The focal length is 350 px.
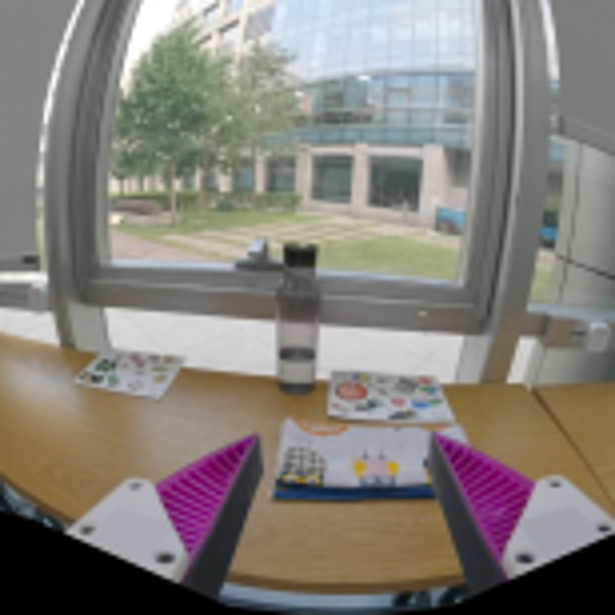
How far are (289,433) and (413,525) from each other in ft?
0.747

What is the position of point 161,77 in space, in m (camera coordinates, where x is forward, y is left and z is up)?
(0.589, 0.334, 0.496)

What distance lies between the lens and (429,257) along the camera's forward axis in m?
0.664

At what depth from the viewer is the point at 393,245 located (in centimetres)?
66.7

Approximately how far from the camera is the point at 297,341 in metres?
0.558

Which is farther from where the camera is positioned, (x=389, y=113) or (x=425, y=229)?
(x=425, y=229)

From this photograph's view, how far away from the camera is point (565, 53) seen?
15.09 inches

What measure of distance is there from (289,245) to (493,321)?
412 millimetres

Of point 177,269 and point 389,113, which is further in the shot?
point 177,269

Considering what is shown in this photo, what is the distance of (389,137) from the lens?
598mm

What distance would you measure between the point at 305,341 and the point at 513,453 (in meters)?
0.377

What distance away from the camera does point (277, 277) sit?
26.45 inches

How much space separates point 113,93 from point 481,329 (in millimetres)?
974

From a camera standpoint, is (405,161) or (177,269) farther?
(177,269)

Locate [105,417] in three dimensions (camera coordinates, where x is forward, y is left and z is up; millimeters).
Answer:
(482, 335, -179)

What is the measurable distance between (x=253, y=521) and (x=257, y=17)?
0.862 meters

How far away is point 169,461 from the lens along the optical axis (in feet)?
1.374

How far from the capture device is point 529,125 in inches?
17.91

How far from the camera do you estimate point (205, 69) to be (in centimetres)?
58.0

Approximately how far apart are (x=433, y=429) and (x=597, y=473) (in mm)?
296

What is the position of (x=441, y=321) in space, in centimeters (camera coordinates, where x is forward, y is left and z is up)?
(64.9, -26.0, -2.8)
